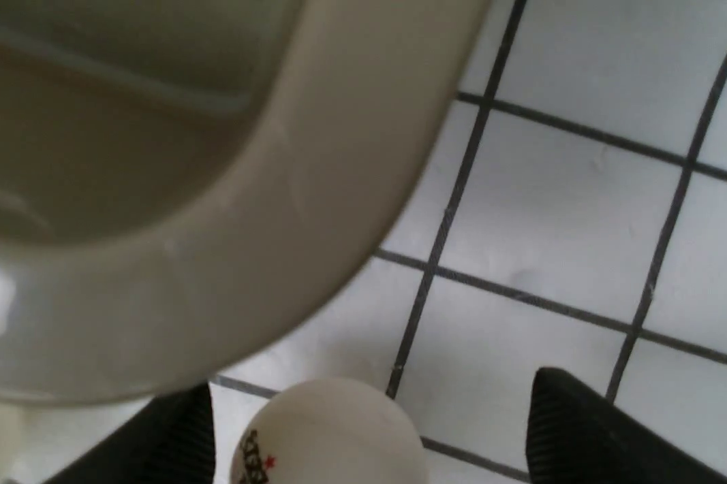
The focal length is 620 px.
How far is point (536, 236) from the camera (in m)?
0.14
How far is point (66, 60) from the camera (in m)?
0.14
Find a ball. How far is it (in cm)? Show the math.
Location: (332, 440)
Endpoints: (244, 434), (417, 434)
Apparent size = 417 − 244 = 173 px
Real size ≈ 3.4 cm
Depth = focal length × real size ÷ apparent size = 620 × 3.4 ÷ 173 = 12.2 cm
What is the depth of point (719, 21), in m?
0.14
